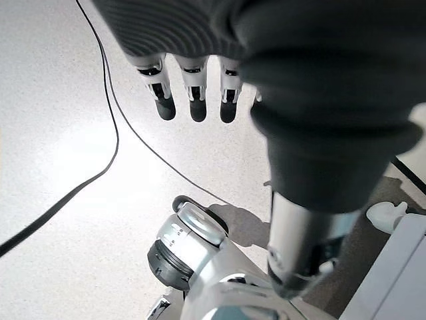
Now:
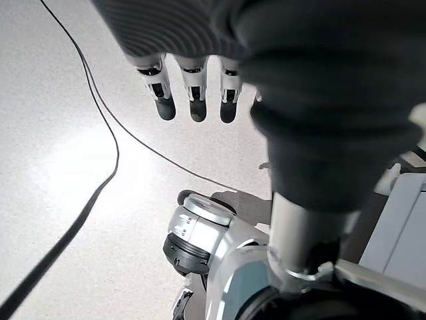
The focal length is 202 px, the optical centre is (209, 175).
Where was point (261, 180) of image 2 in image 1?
[260, 198]
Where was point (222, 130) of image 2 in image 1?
[227, 141]
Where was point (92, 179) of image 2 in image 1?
[93, 171]
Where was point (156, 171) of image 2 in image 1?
[156, 173]
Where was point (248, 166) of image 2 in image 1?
[249, 182]
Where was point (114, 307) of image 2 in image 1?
[91, 304]
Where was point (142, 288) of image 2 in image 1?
[122, 289]
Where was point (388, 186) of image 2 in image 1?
[391, 224]
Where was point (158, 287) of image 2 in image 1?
[139, 290]
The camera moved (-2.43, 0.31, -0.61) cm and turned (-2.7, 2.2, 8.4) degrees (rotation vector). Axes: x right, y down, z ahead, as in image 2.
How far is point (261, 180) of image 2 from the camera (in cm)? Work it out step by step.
Same point in image 1: (260, 198)
Lens distortion: small
Without the rotation = (260, 198) rotated by (2.7, -2.2, -8.4) degrees = (254, 181)
Disparity in x = 254 - 261 = -7 px, too small to triangulate
Depth by eye: about 66.2 cm
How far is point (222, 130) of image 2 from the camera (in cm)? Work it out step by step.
Same point in image 1: (227, 141)
Lens distortion: small
Without the rotation = (227, 141) rotated by (2.7, -2.2, -8.4) degrees = (213, 130)
Disparity in x = 213 - 222 = -9 px, too small to triangulate
Depth by eye: about 66.2 cm
